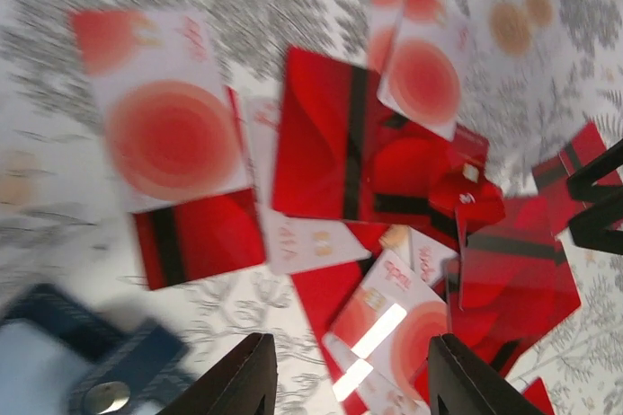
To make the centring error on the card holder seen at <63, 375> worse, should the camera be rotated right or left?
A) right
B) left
A
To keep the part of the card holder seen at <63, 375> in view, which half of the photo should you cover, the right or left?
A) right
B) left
A
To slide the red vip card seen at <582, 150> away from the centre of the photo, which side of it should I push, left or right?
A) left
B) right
A
